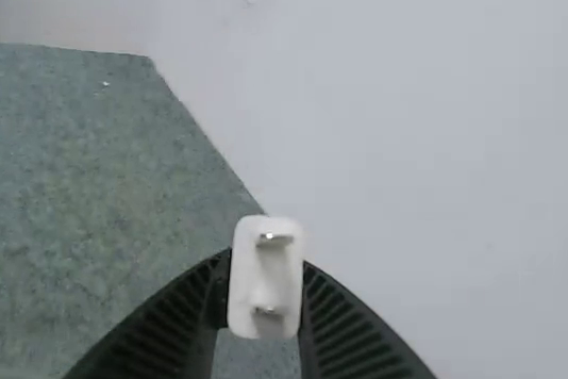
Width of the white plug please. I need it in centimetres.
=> 1.8cm.
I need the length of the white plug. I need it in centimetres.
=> 3.0cm.
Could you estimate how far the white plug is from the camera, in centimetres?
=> 12.1cm.
